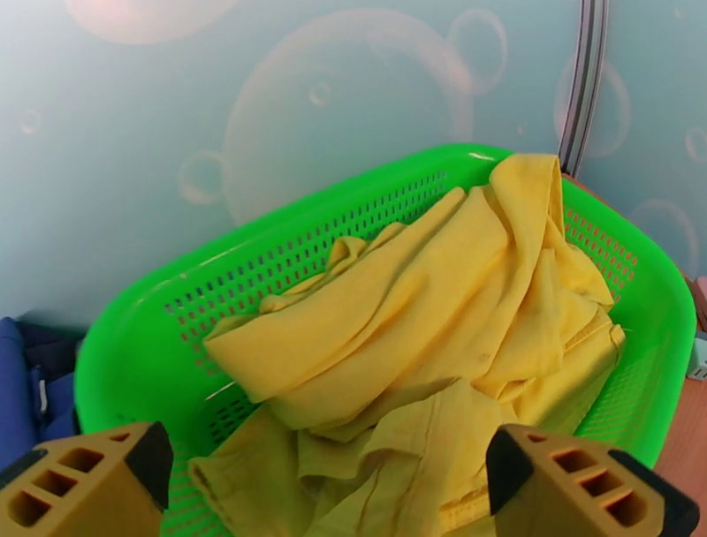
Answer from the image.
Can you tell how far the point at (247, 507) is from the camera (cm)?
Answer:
17.7
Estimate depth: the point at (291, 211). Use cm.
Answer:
24.5
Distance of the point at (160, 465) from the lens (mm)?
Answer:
85
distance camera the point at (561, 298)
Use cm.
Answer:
21.1
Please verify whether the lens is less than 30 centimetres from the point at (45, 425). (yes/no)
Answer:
yes
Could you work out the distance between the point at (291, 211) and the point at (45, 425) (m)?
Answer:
0.225
